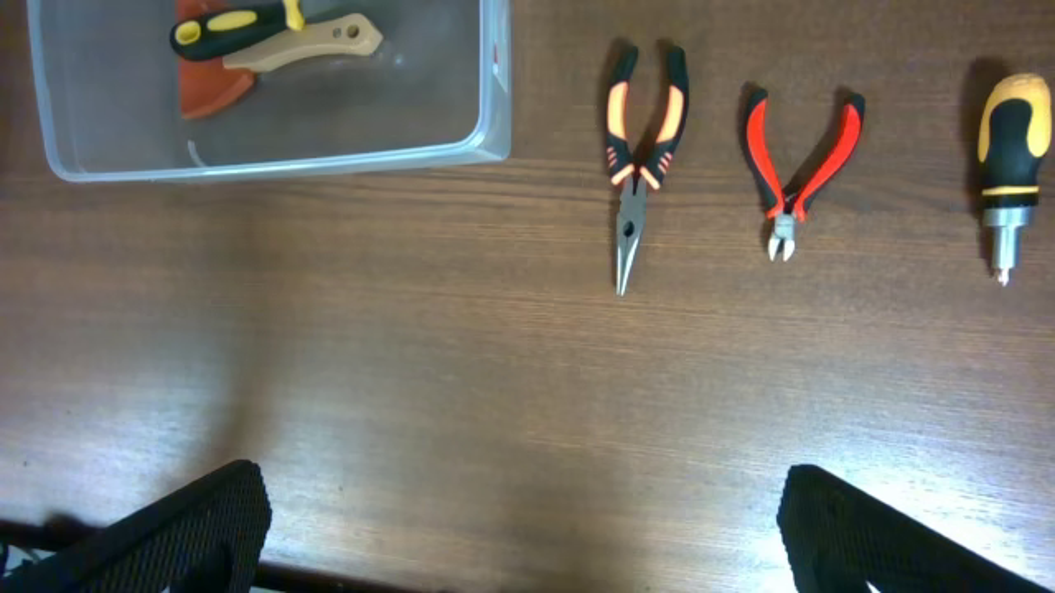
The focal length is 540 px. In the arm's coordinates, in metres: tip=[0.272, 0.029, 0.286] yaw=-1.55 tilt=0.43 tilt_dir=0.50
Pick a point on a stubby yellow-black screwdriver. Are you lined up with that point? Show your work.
Stubby yellow-black screwdriver: pixel (1016, 121)
Spot straight below the gripper: (610, 322)
Error right in the image ≈ 0.229 m
Error up in the image ≈ 0.124 m
Image right, in the arm's axes = (cos(yaw), sin(yaw)) = (cos(-1.55), sin(-1.55)) = (0.021, -1.000)
Image up, in the arm's axes = (-sin(yaw), cos(yaw)) = (1.000, 0.021)
Move = error right × image right + error up × image up = 0.229 × (0.021, -1.000) + 0.124 × (1.000, 0.021) = (0.129, -0.226) m
Goal = tip + move = (0.272, 0.029) + (0.129, -0.226) = (0.401, -0.197) m
Length of the move = √(0.129² + (-0.226)²) = 0.260 m
Lined up (within 0.02 m)? 0.260 ≥ 0.02, so no
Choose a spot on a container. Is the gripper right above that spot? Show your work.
Container: pixel (404, 107)
Spot straight below the gripper: (610, 322)
Error right in the image ≈ -0.158 m
Error up in the image ≈ 0.160 m
Image right, in the arm's axes = (cos(yaw), sin(yaw)) = (cos(-1.55), sin(-1.55)) = (0.021, -1.000)
Image up, in the arm's axes = (-sin(yaw), cos(yaw)) = (1.000, 0.021)
Move = error right × image right + error up × image up = -0.158 × (0.021, -1.000) + 0.160 × (1.000, 0.021) = (0.157, 0.161) m
Goal = tip + move = (0.272, 0.029) + (0.157, 0.161) = (0.429, 0.190) m
Length of the move = √(0.157² + 0.161²) = 0.225 m
Lined up (within 0.02 m)? 0.225 ≥ 0.02, so no
